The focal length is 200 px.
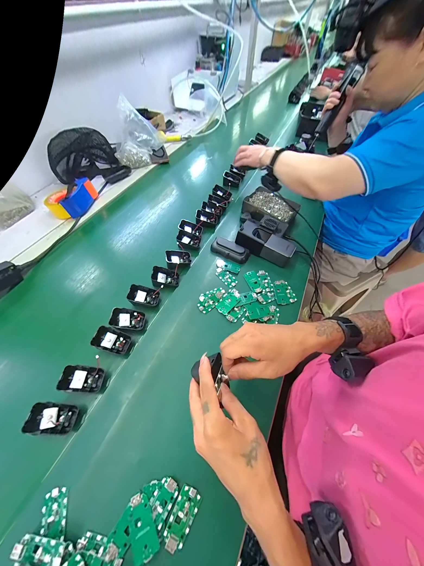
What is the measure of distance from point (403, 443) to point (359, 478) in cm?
6.8

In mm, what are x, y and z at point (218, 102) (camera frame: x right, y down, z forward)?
(36, -928, 1025)

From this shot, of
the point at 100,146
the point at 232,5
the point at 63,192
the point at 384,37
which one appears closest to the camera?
the point at 384,37

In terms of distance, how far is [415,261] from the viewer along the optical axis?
111.3 centimetres

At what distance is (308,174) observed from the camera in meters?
0.48

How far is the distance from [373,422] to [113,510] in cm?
37.3

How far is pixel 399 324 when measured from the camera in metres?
0.32

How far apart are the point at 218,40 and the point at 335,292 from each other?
5.375ft

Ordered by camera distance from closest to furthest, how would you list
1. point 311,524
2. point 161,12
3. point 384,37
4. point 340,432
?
1. point 311,524
2. point 340,432
3. point 384,37
4. point 161,12

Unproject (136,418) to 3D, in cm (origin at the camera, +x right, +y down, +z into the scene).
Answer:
(-13.1, 23.6, 34.7)

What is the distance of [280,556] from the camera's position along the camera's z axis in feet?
0.62

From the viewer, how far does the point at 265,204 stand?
26.01 inches

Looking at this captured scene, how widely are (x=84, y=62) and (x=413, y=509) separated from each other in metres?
1.46

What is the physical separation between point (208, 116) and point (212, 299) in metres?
1.21

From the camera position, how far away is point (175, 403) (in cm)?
37.3

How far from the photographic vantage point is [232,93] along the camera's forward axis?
1.45m

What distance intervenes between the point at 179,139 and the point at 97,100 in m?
0.40

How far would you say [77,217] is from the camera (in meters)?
0.65

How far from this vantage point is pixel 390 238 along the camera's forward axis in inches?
25.48

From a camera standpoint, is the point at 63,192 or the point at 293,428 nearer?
the point at 293,428

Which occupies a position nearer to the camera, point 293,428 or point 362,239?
point 293,428

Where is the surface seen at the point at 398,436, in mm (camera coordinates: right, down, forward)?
(189, 156, 203)

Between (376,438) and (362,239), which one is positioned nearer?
(376,438)
